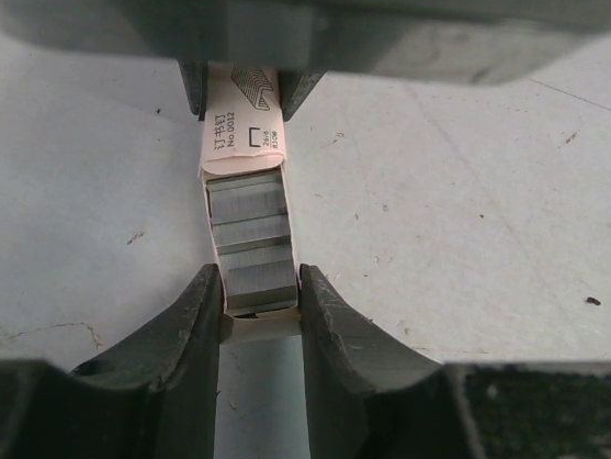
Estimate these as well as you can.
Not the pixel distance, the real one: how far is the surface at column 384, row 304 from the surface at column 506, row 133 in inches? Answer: approx. 3.3in
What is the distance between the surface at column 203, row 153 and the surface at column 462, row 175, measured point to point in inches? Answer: approx. 3.7in
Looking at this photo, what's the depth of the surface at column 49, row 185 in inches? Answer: approx. 6.7in
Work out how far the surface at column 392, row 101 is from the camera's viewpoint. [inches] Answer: approx. 7.4in
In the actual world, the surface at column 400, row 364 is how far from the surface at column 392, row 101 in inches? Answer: approx. 5.3in
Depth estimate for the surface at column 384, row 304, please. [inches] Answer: approx. 6.2in
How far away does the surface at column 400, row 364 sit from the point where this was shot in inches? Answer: approx. 3.0in
